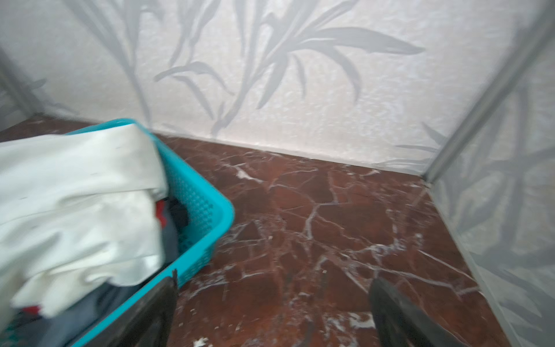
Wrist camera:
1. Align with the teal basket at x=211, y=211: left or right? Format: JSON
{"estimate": "left"}
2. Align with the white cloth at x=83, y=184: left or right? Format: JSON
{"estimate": "left"}
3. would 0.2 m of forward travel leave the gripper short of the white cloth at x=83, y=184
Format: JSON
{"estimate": false}
